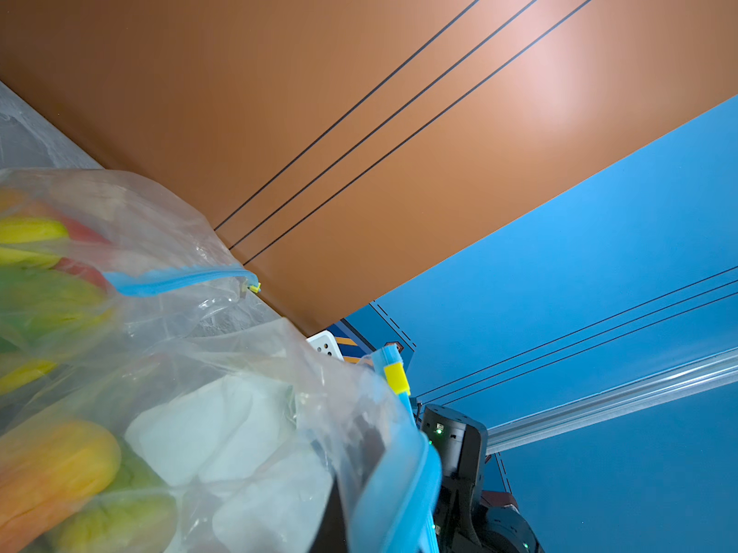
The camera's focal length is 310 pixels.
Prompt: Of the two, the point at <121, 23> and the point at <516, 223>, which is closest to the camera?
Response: The point at <121, 23>

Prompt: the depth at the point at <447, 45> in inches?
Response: Approx. 14.4in

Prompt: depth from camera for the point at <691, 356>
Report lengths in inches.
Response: Approx. 27.7in

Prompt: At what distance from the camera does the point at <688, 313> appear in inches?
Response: Approx. 24.7in

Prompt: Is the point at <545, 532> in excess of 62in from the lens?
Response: Nope

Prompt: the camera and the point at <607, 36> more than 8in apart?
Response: Yep

